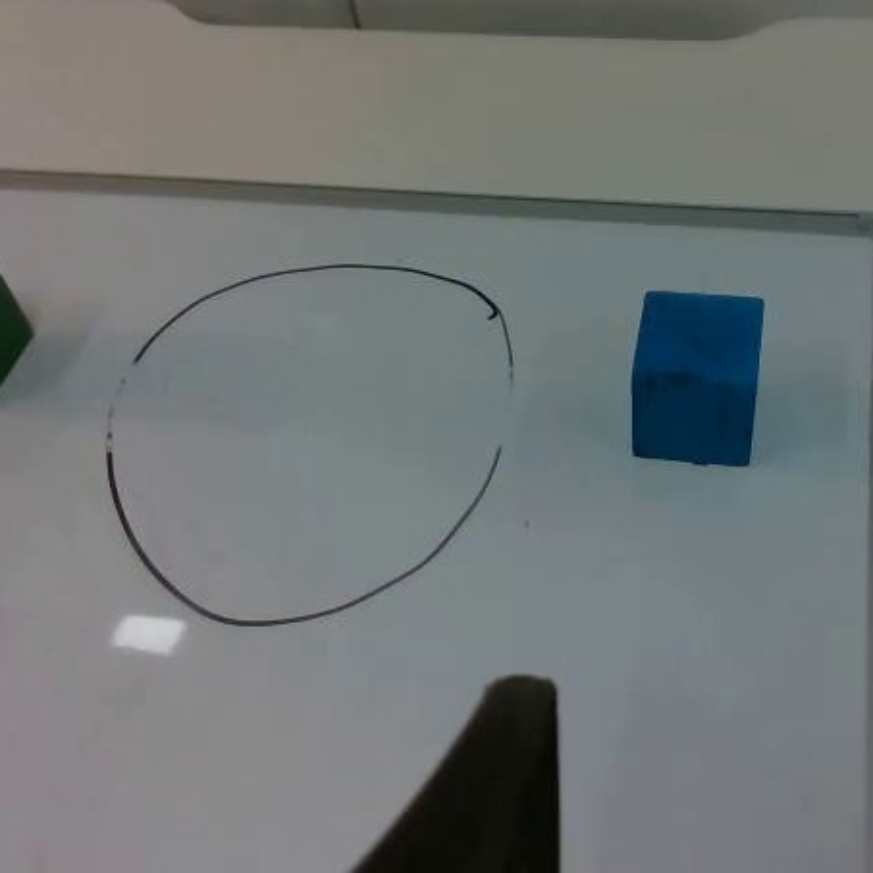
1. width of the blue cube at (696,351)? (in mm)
47 mm.
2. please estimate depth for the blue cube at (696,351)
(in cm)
45.1 cm.
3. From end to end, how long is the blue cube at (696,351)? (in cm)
6.7 cm.
